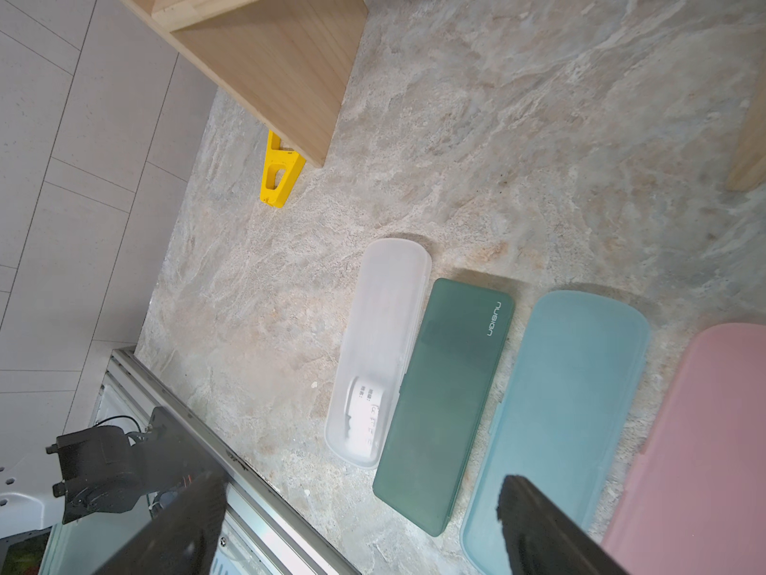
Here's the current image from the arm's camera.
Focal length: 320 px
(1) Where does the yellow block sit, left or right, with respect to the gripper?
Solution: left
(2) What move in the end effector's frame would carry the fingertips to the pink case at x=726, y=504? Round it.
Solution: right by 23 centimetres, down by 11 centimetres, forward by 7 centimetres
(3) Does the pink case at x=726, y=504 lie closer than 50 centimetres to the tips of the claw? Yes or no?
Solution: yes
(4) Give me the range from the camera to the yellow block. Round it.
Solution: ~45 centimetres
